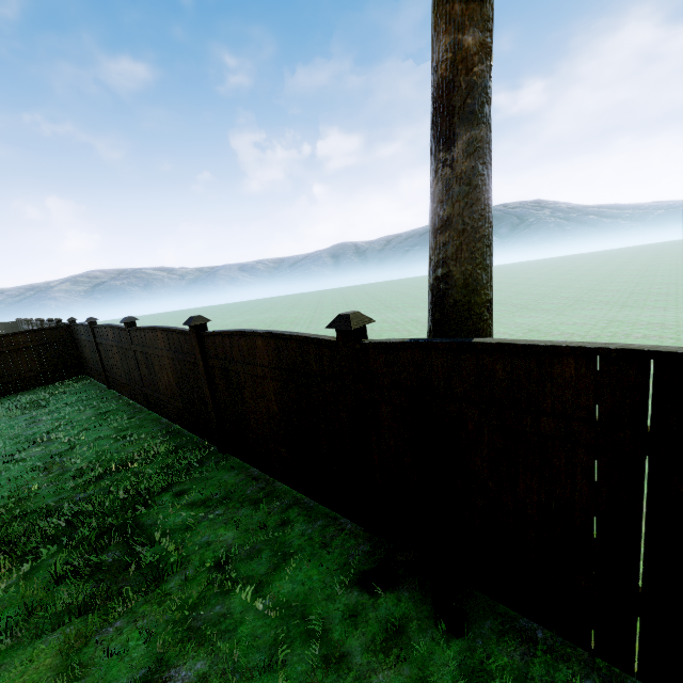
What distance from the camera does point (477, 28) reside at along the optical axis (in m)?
2.39

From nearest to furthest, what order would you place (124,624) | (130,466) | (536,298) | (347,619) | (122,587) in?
(347,619), (124,624), (122,587), (130,466), (536,298)

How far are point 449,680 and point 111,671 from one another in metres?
2.43

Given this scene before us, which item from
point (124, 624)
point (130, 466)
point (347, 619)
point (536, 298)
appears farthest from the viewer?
point (536, 298)

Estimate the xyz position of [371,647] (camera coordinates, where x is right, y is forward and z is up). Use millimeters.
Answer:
(217, 2441, -2186)

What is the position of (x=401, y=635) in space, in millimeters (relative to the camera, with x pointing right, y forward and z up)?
(440, 2490, -2144)

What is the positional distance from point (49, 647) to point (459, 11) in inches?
227

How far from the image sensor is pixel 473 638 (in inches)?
94.7

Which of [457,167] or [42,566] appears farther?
[42,566]

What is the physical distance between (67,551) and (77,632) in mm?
1296

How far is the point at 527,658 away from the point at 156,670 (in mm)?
2581

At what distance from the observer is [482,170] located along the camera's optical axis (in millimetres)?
2578

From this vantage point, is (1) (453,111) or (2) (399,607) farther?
(2) (399,607)

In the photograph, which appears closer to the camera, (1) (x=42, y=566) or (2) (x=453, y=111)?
(2) (x=453, y=111)

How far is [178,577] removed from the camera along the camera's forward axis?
327cm

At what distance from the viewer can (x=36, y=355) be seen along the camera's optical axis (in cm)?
1220

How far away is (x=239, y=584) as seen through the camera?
3078mm

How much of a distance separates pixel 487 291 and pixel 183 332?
15.4 feet

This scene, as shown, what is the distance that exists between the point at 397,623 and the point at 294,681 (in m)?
0.80

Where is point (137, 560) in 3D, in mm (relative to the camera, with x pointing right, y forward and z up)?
(-2124, 3549, -2279)

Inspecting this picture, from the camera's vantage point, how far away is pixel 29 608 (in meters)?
3.09

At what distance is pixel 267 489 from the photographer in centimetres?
445

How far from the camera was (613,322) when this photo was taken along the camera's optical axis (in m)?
10.5
